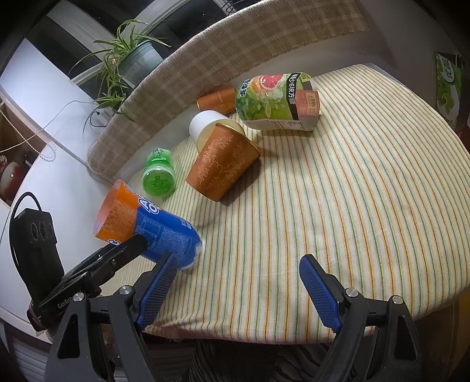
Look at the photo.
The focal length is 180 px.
1. If a sensor reports each object's distance from the lens in meters, which reading would be lower, the copper-coloured cup at (x=229, y=153) or the green bottle at (x=159, y=181)?
the copper-coloured cup
2. Suppose a lens blur is added that grows stronger with distance from the camera. Which of the copper-coloured cup at (x=229, y=153) or the green bottle at (x=159, y=181) would be more blurred?
the green bottle
